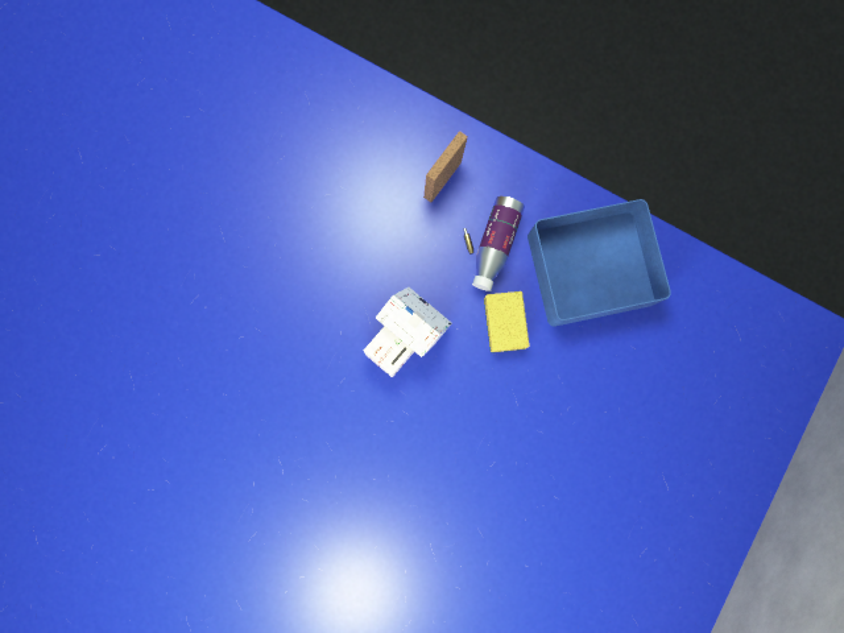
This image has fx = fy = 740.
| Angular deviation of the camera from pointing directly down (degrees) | 9 |
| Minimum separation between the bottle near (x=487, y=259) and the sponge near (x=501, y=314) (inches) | 0.3 |
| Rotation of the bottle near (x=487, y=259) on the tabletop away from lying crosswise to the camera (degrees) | 71 |
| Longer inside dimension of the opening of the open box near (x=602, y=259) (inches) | 6.7 |
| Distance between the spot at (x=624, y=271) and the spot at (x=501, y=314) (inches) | 8.5 |
